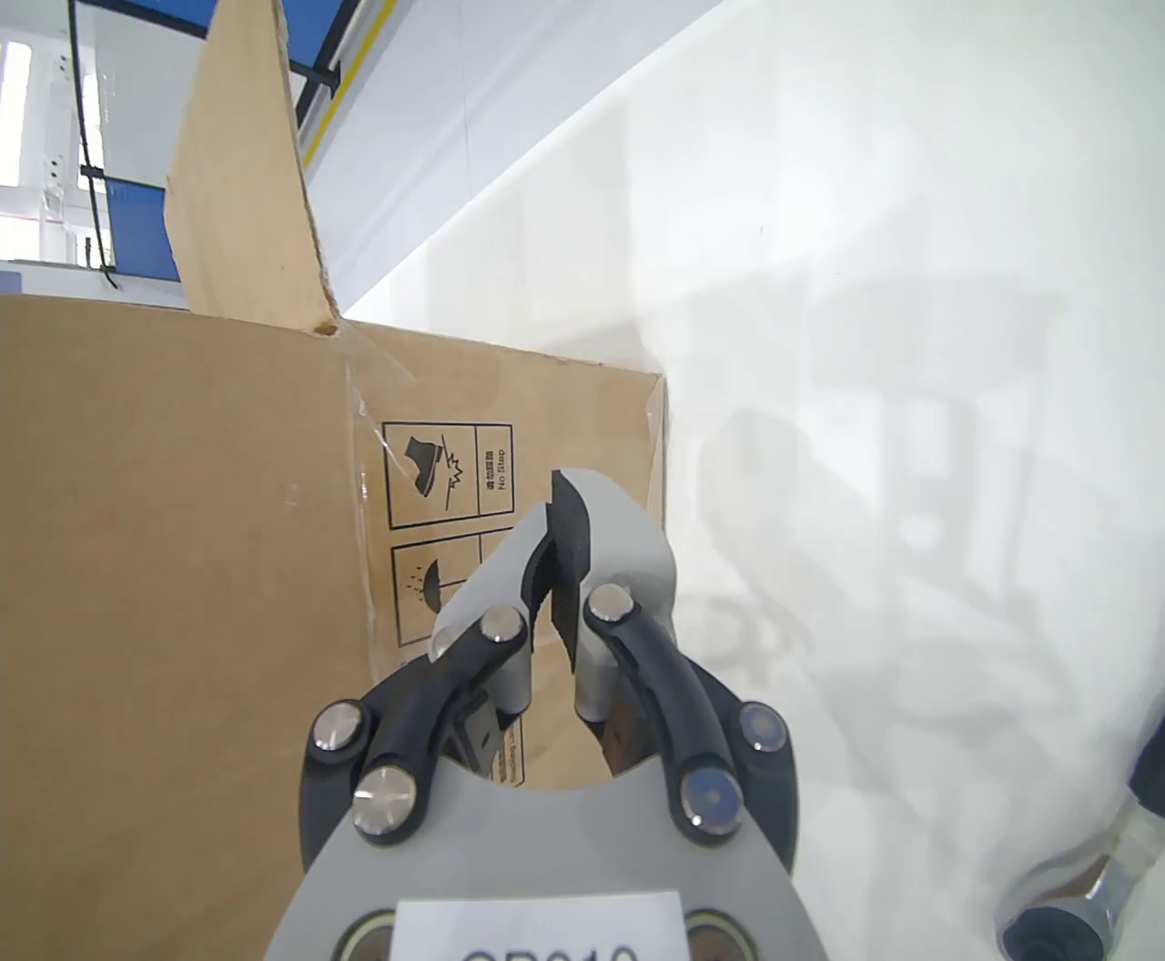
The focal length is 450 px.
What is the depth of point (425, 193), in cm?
161.6
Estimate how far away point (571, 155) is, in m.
0.260
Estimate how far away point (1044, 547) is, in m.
0.136
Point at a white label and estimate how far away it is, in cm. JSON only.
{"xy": [608, 925], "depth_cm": 5.5}
